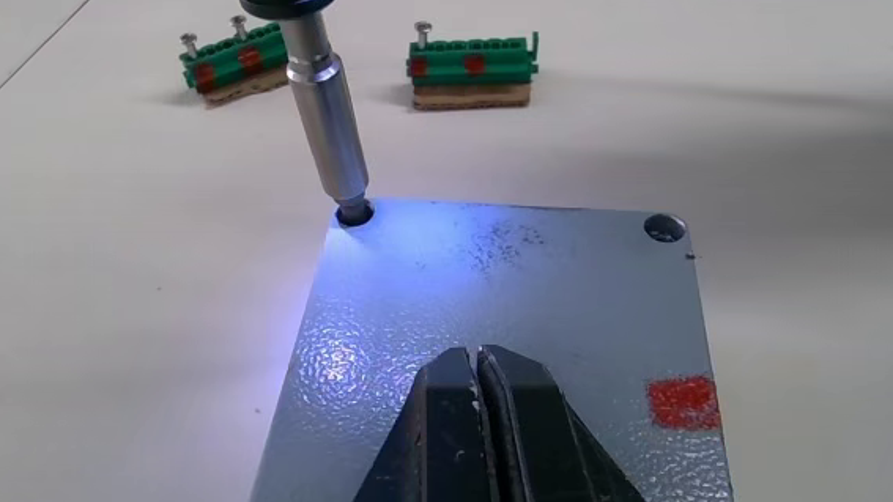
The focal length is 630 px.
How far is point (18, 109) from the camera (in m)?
0.260
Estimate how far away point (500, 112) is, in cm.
22.9
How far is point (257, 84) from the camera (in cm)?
24.9
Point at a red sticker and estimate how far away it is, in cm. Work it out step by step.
Location: (685, 405)
Edge pixels: (651, 408), (716, 401)
Size in the image = sqrt((716 - 651)**2 + (408 - 401)**2) = 65 px
Real size ~ 1.1 cm
Depth = focal length * real size / size in the image = 630 * 1.1 / 65 = 10.7 cm
